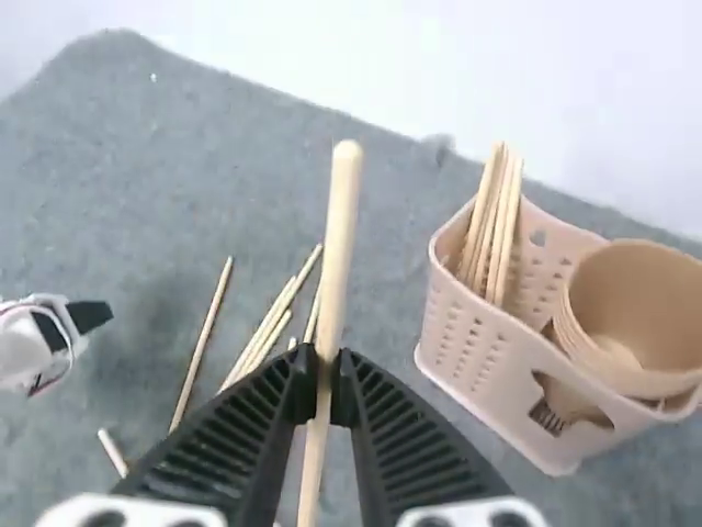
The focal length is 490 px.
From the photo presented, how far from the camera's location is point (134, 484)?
76 mm

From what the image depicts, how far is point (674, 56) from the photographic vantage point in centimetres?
37.7

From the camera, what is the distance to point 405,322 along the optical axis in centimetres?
42.6

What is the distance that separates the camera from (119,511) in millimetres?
69

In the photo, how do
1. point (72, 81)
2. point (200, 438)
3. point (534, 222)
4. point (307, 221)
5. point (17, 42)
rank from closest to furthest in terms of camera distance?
1. point (200, 438)
2. point (534, 222)
3. point (307, 221)
4. point (72, 81)
5. point (17, 42)

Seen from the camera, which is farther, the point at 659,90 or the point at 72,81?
the point at 72,81

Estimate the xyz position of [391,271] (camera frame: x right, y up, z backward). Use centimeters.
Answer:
(2.7, -0.7, -45.5)

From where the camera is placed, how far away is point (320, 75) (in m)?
0.569

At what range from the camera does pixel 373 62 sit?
1.703 feet

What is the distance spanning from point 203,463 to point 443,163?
1.571ft

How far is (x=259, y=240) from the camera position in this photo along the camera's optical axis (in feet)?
1.576

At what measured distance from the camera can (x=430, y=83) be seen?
507 millimetres

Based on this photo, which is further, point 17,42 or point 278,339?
point 17,42

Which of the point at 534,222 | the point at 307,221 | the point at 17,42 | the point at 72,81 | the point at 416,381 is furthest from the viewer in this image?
the point at 17,42

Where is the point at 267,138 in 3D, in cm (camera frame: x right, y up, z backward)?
(-10.6, 14.0, -55.4)

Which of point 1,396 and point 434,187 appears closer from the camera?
point 1,396

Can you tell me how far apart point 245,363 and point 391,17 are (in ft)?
1.130

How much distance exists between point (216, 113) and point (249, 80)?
7.5cm

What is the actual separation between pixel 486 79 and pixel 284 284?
27.3 centimetres

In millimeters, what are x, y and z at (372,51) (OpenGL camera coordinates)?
(11, 218, -509)

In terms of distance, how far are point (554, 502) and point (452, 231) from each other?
0.206 m

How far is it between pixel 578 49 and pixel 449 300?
0.264m

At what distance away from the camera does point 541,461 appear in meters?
0.358
